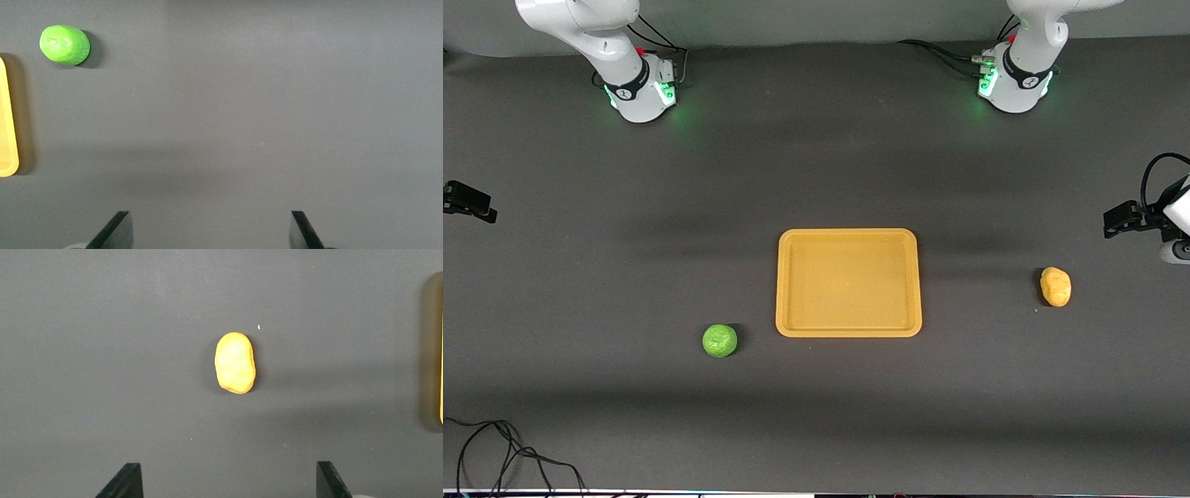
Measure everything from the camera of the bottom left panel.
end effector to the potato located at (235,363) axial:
27 centimeters
